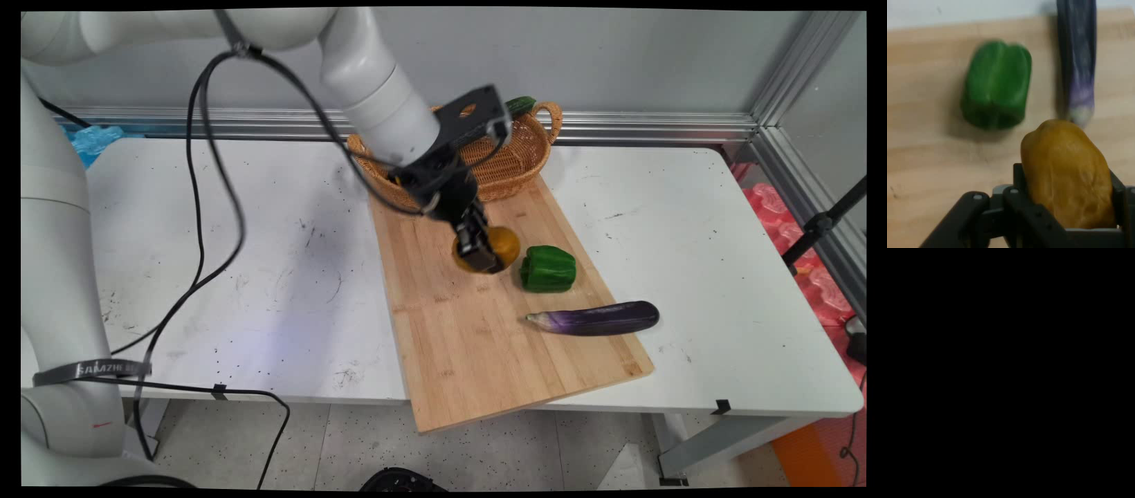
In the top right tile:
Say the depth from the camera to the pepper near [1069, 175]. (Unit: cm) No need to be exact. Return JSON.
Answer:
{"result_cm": 14}
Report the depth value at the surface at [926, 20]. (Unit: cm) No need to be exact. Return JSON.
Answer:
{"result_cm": 36}
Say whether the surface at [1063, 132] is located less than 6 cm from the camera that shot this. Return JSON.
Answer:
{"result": false}
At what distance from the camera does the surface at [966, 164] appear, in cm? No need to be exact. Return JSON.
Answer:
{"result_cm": 32}
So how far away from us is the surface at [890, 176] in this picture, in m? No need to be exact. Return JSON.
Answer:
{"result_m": 0.31}
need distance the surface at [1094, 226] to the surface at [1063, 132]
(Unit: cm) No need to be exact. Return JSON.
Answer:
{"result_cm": 5}
